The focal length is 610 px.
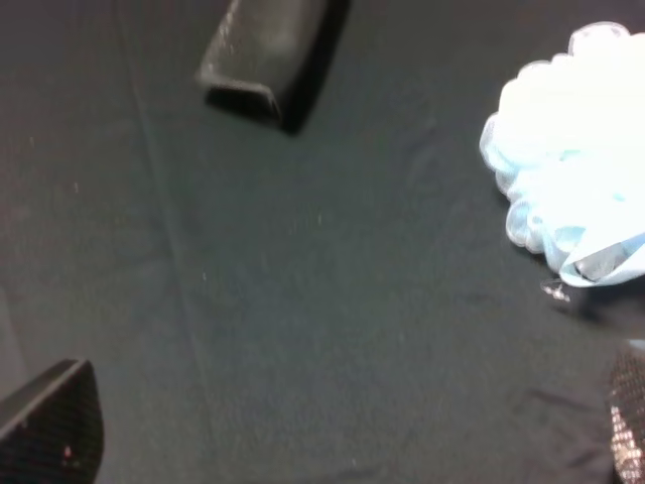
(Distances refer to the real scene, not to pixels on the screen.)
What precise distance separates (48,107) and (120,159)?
0.236 ft

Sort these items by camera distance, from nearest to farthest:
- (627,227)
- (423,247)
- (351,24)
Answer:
(627,227) < (423,247) < (351,24)

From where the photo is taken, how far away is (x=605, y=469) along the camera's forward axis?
330mm

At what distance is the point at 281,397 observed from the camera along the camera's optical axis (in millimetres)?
346

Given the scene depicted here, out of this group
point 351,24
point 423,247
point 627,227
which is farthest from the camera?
point 351,24

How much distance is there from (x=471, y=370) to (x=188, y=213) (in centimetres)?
20.2

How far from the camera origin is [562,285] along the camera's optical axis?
1.246 ft

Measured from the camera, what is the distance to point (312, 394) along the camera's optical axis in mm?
347

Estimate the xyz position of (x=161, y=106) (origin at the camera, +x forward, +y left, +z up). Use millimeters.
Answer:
(442, 115, 95)

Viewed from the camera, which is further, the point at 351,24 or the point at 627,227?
the point at 351,24

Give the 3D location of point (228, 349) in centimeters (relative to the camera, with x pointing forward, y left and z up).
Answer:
(36.0, 5.5, -6.5)

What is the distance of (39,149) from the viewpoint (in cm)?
42.5

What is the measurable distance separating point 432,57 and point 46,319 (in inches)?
12.73

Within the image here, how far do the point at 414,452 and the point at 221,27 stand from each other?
322mm

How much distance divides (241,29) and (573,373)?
327mm

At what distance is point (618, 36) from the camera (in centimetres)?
37.6

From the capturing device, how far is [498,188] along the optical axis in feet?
1.356

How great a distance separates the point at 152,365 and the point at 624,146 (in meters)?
0.293

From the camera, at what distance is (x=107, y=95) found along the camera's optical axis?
1.464ft

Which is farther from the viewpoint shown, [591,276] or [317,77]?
[317,77]

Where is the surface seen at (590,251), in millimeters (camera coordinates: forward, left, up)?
(338, -147, -7)

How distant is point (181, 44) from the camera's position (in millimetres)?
468

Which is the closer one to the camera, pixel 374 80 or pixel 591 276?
pixel 591 276
